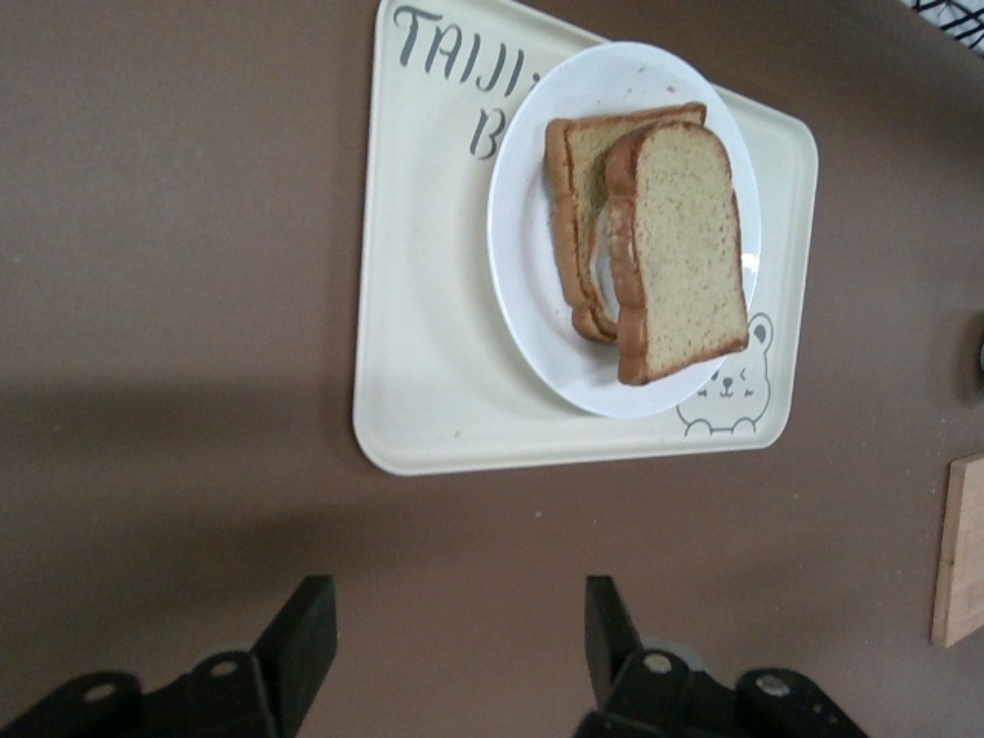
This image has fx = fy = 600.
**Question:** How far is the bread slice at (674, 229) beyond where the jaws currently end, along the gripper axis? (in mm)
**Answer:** Roughly 185 mm.

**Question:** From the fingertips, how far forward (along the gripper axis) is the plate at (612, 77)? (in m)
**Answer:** 0.210 m forward.

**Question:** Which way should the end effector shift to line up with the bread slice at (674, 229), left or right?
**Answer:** That's right.

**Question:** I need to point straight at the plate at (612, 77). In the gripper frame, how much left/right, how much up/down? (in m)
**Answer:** Move the gripper 0.079 m right and 0.223 m up.

